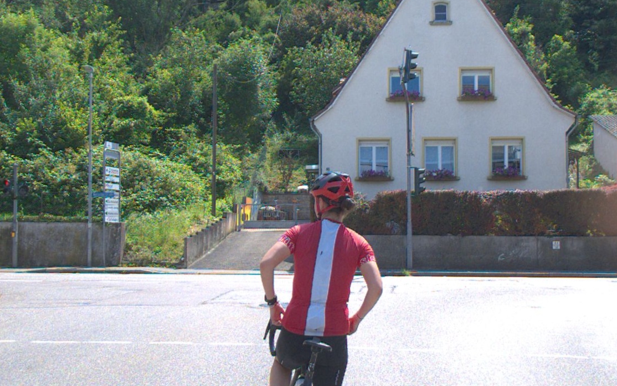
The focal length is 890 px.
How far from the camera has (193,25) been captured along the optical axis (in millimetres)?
66479

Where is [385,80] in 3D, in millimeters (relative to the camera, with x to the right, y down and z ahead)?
(3001, -4212, 35187)

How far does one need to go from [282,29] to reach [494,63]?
3559 centimetres

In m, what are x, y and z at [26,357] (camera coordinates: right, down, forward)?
(-3.01, 1.67, 9.47)

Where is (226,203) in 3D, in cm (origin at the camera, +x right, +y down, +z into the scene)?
(-393, 47, 4258)

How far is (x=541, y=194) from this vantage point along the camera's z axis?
29.2m

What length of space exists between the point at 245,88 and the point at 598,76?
26.6 m

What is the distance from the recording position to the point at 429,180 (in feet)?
115

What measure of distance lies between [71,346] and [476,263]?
2074 centimetres

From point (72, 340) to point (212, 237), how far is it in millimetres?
24560

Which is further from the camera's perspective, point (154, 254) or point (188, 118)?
point (188, 118)

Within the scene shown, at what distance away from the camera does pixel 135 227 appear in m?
32.1

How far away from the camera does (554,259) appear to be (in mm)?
29128

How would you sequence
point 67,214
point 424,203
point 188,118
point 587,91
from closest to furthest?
point 424,203 < point 67,214 < point 188,118 < point 587,91

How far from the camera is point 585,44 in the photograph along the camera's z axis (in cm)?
7438

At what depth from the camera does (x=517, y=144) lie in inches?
1381

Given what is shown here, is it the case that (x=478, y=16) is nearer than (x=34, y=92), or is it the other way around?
(x=478, y=16)

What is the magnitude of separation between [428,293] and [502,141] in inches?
738

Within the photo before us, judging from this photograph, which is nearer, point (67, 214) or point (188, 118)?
point (67, 214)

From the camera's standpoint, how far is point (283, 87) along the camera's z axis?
214ft

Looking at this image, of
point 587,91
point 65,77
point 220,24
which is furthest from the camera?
point 220,24

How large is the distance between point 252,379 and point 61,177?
25.5m

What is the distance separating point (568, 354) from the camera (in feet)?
32.5
